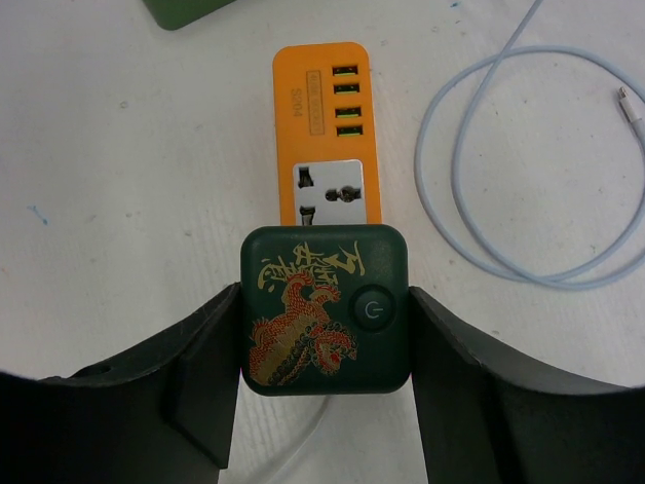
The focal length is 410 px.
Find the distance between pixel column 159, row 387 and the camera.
about 6.8cm
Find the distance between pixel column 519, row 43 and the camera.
about 22.9cm
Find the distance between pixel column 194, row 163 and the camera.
about 23.0cm
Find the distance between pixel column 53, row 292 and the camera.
about 22.6cm
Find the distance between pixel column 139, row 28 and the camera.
about 24.0cm
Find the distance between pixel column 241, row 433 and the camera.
about 21.4cm
